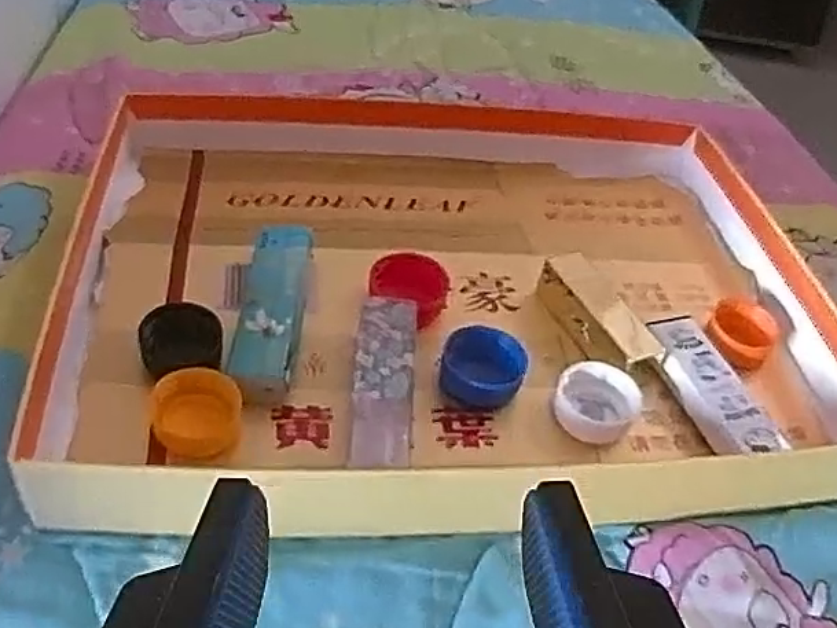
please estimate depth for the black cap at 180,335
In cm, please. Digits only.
28.9
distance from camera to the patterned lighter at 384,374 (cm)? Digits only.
27.4
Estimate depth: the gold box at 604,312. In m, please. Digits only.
0.316
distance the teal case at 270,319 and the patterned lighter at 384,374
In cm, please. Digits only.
5.0
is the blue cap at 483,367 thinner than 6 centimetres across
yes
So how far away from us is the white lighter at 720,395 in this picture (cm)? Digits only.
29.7
